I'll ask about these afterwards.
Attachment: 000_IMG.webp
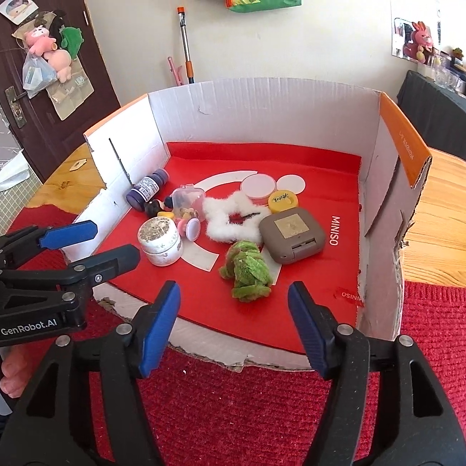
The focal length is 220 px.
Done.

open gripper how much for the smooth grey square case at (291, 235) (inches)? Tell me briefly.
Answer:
Looks like 1.9 inches.
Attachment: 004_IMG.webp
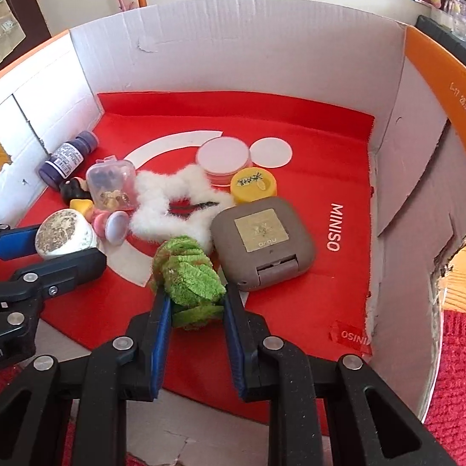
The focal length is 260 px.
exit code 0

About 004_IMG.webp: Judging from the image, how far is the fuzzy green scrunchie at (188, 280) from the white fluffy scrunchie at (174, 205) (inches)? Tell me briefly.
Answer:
Around 2.6 inches.
